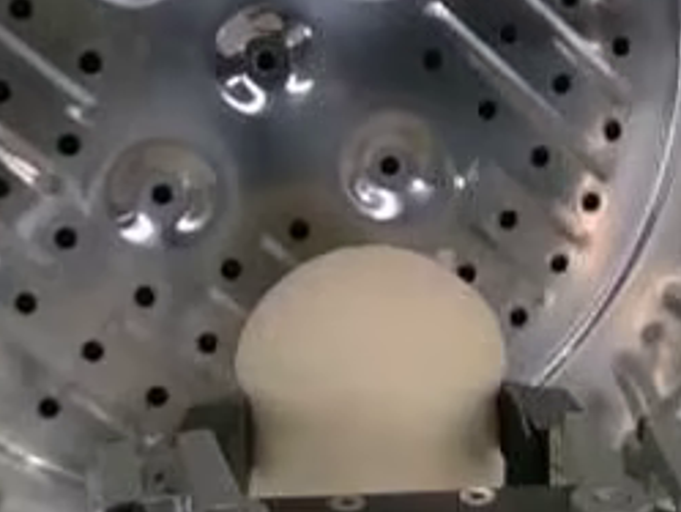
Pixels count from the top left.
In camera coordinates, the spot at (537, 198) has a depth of 29 cm.
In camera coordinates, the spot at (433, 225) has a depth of 29 cm.
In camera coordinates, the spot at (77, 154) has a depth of 26 cm.
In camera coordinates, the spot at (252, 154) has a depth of 27 cm.
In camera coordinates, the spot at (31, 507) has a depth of 26 cm.
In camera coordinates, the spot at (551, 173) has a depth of 29 cm.
